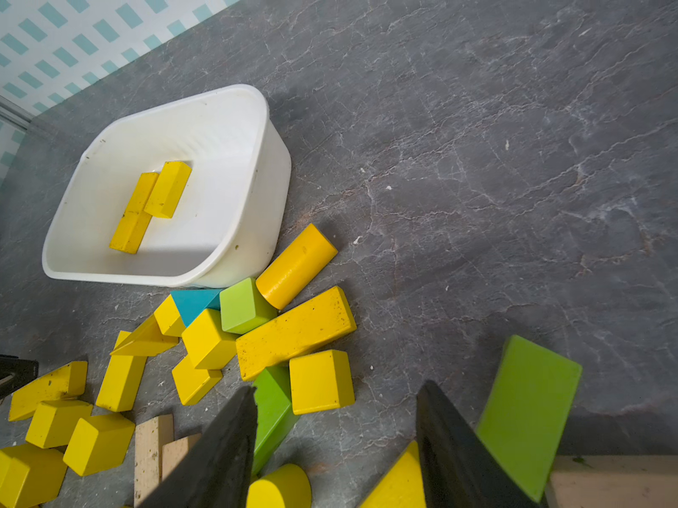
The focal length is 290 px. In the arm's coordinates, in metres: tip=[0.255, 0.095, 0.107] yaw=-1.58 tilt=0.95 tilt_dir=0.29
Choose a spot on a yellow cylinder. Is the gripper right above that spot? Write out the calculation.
Yellow cylinder: at (281, 486)
Going straight down, the gripper lands at: (394, 398)
Gap right in the image: about -0.063 m
Gap up in the image: about -0.043 m
Image right, in the arm's axes = (cos(yaw), sin(yaw)) = (cos(-1.58), sin(-1.58)) = (-0.009, -1.000)
Image up, in the arm's axes = (-sin(yaw), cos(yaw)) = (1.000, -0.009)
Move = gap right * image right + gap up * image up = -0.063 * (-0.009, -1.000) + (-0.043) * (1.000, -0.009) = (-0.042, 0.063) m
Goal = tip + move = (0.255, 0.095) + (-0.042, 0.063) = (0.213, 0.158) m
Distance to move = sqrt((-0.042)^2 + 0.063^2) = 0.076 m
Lined up (within 0.02 m)? 0.076 >= 0.02, so no
